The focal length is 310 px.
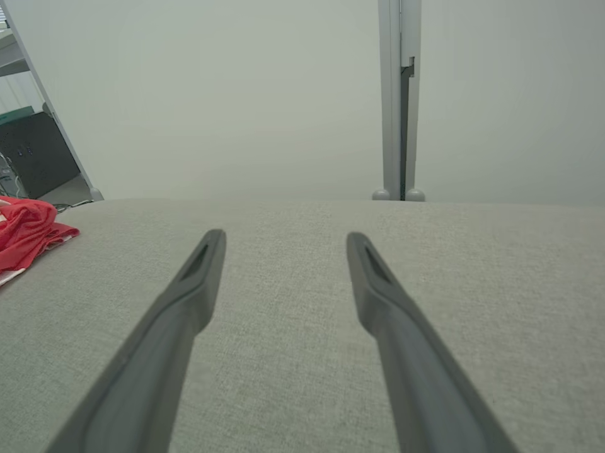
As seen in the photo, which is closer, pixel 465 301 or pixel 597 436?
pixel 597 436

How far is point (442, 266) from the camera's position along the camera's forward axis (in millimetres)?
268

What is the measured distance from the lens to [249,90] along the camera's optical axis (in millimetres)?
665

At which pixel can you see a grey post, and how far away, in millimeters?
(392,94), 583 millimeters

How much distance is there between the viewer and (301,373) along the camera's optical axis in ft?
0.66

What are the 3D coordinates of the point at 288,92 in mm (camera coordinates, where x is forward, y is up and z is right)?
(640, 281, -29)

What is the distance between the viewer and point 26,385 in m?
0.22

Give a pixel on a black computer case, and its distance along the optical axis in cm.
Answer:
(36, 154), 175.9 cm

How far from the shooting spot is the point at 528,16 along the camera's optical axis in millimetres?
458

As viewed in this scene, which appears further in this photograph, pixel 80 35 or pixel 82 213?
pixel 80 35

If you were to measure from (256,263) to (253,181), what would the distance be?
0.52m

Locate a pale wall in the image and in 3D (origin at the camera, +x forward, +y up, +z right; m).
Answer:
[215, 94], at (0.696, 0.306, -0.201)

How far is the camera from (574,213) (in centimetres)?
32.7

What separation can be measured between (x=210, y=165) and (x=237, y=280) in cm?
59.4

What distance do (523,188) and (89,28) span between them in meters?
1.03

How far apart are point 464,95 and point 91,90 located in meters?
0.92

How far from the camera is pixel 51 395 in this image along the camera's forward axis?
215mm

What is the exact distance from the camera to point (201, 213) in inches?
17.63

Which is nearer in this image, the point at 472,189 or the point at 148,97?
the point at 472,189

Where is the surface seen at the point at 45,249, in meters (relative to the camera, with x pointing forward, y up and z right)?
(0.405, -0.032, -0.357)
